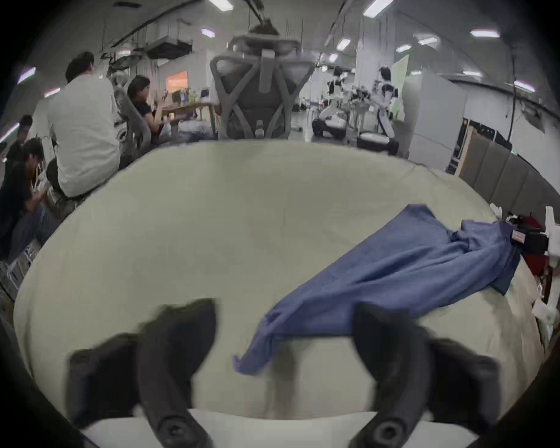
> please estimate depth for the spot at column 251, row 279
about 20.7 centimetres
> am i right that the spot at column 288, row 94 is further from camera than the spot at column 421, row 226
yes
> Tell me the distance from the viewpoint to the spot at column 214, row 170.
about 48.1 centimetres
